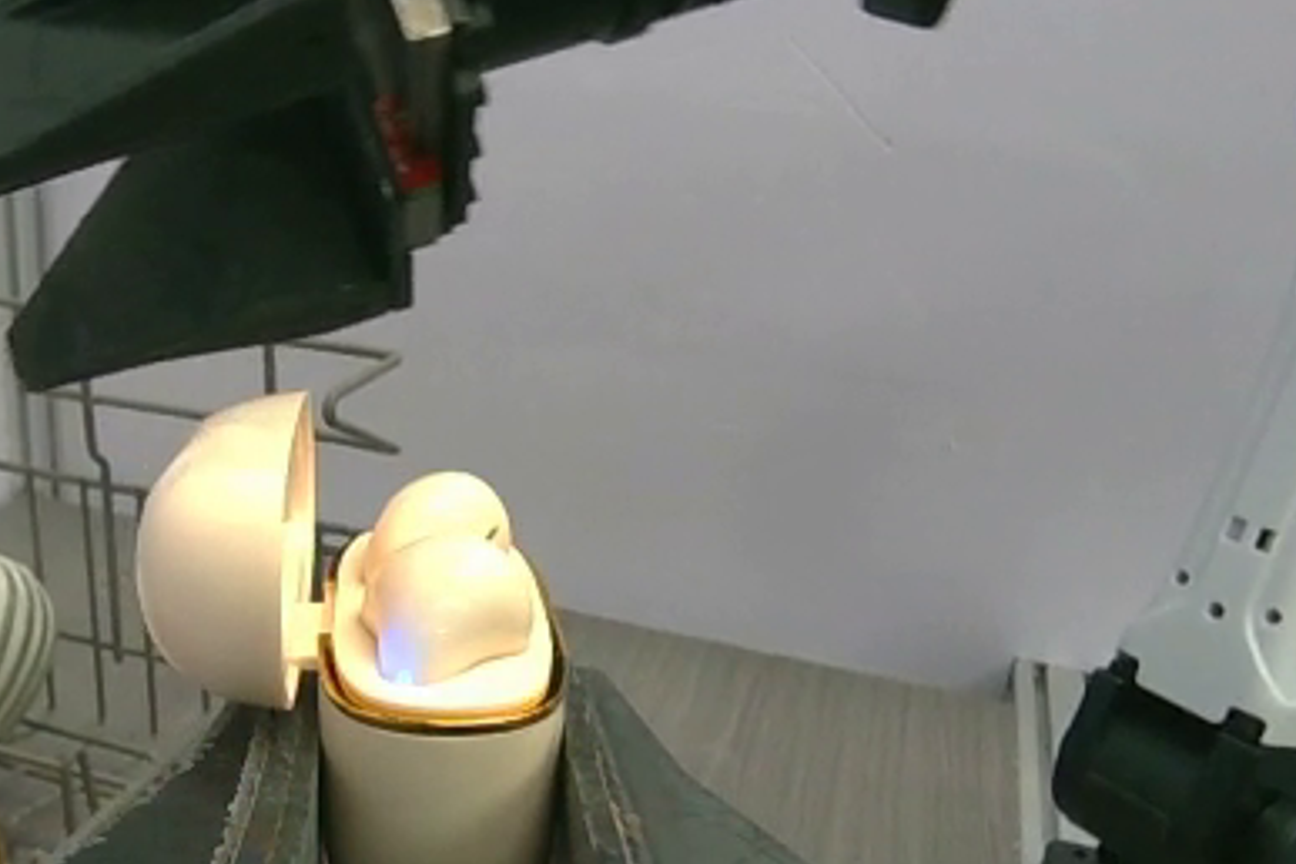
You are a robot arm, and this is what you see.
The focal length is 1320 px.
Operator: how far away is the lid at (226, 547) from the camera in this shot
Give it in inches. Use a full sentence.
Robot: From the viewpoint of this photo, the lid at (226, 547) is 4.3 in away.
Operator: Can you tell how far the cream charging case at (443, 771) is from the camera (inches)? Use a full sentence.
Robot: The z-distance from the camera to the cream charging case at (443, 771) is 4.4 in.
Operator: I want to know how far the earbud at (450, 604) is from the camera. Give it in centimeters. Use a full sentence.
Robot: From where the picture was taken, the earbud at (450, 604) is about 11.6 cm away.
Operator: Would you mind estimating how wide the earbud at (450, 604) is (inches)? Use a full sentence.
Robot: The real width of the earbud at (450, 604) is roughly 0.6 in.
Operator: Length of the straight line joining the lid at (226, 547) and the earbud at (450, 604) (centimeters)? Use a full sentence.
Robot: In the real scene, the lid at (226, 547) and the earbud at (450, 604) are separated by 2.0 cm, point to point.
